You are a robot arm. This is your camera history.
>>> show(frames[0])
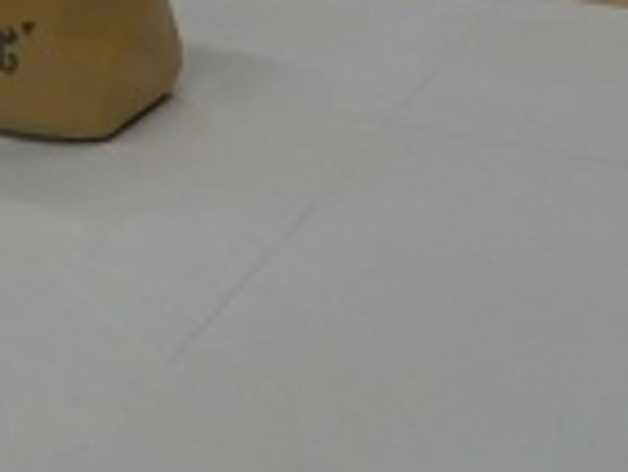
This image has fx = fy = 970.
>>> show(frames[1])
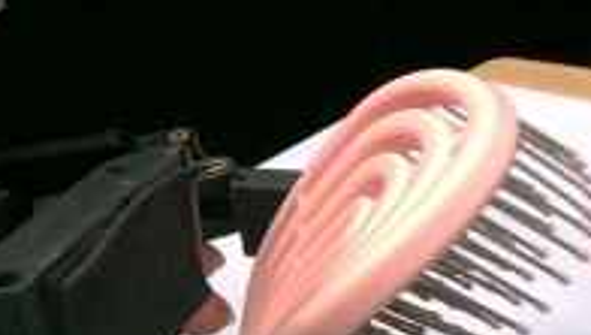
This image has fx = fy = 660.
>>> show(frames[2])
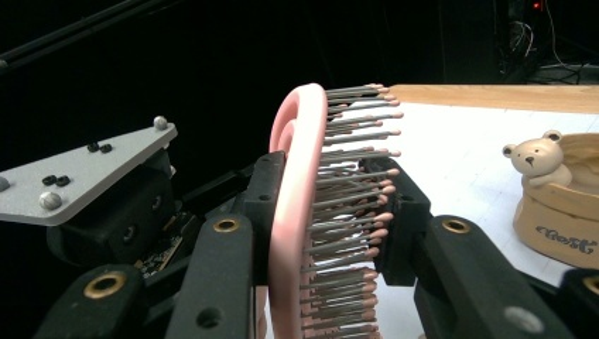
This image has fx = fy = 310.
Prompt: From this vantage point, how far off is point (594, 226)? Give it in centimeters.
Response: About 19.4 cm

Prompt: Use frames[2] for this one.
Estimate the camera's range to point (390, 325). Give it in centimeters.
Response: About 24.9 cm

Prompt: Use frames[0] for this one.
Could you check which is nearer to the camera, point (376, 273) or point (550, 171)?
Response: Point (376, 273)

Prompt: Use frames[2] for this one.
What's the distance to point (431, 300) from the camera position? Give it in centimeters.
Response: About 7.2 cm

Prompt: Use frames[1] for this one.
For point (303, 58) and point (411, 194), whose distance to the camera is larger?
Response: Point (303, 58)

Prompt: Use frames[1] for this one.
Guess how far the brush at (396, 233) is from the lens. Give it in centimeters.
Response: About 8.8 cm

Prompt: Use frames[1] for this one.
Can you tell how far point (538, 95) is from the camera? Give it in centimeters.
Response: About 53.3 cm

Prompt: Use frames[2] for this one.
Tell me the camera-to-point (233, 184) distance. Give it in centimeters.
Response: About 18.2 cm

